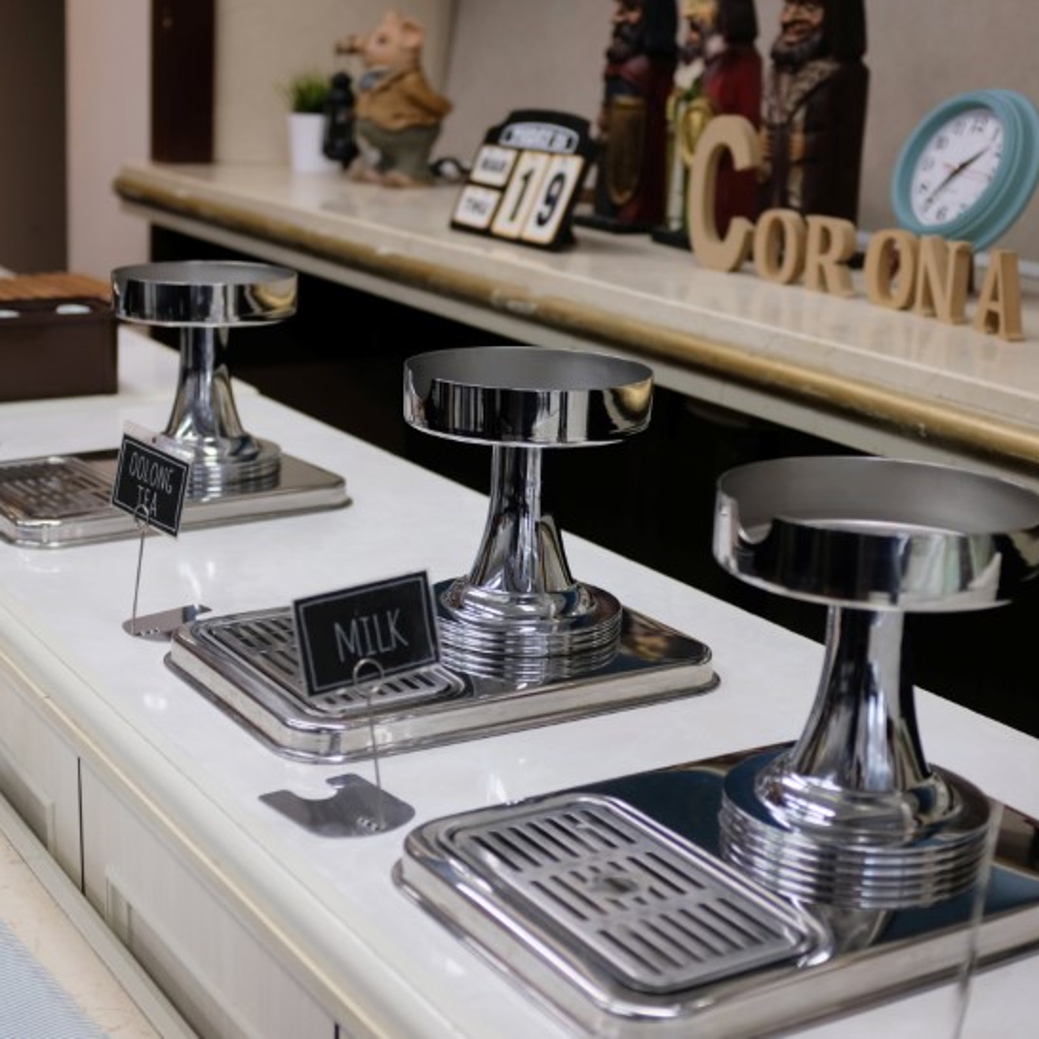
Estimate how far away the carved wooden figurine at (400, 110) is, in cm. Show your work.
Endpoints: (389, 12), (408, 187)
True size ≈ 39.1 cm
Size in the image = √((408 - 389)² + (187 - 12)²) = 176 px
Focal length ≈ 1790 px
Distance = focal length · true size / size in the image = 1790 · 39.1 / 176 = 397.7 cm
